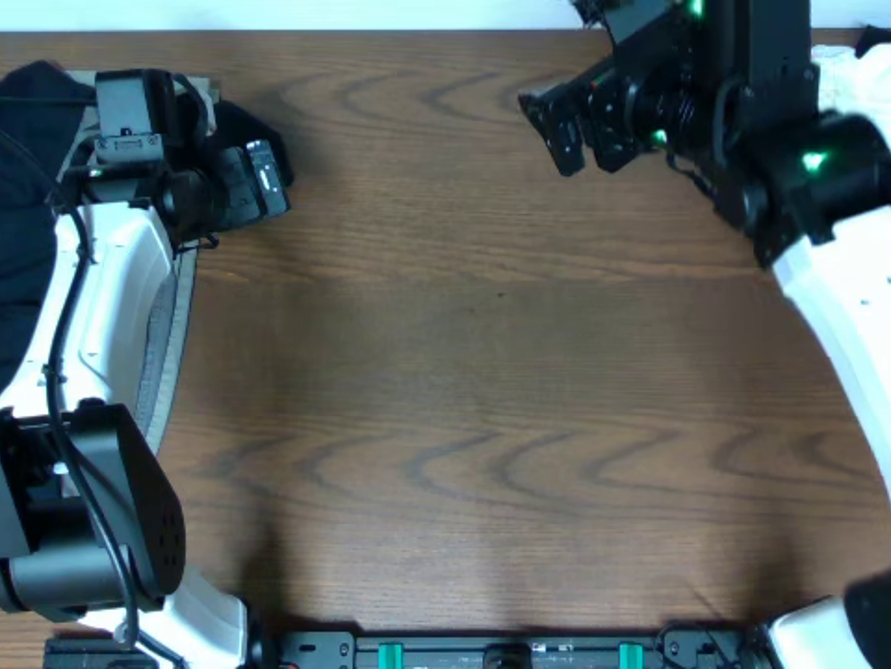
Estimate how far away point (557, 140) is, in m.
0.596
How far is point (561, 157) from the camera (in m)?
0.613
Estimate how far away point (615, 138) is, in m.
0.595
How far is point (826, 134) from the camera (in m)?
0.461
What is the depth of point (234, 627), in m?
0.673
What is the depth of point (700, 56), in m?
0.496
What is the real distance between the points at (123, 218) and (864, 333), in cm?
45.3
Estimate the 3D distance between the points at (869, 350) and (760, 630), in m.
0.358
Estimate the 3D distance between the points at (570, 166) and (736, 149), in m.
0.152
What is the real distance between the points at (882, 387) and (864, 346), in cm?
2.2
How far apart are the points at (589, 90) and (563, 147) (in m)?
0.046
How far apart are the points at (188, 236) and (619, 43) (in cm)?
41.2
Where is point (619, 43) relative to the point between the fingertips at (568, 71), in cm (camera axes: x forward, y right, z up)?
0.5, 4.1, 2.4
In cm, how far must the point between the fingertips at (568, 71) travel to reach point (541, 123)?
6.0
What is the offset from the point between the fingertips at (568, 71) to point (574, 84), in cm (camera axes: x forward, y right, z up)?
-8.9, -0.8, -3.6
